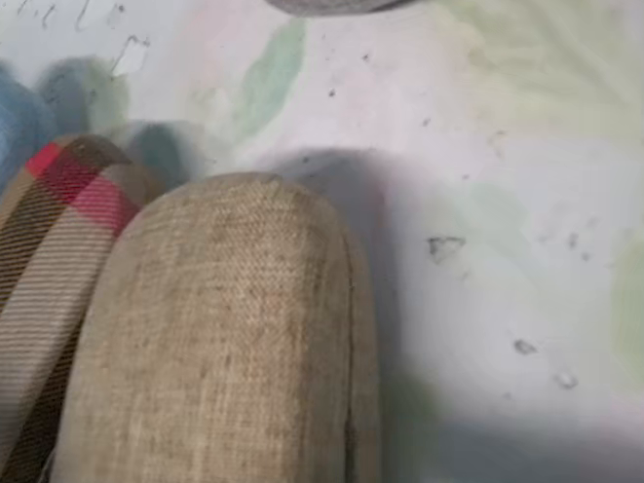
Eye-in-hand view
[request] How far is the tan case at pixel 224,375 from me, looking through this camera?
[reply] Around 4.1 in.
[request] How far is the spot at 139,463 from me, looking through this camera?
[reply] Around 4.1 in.
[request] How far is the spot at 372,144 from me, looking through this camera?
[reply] Around 5.7 in.
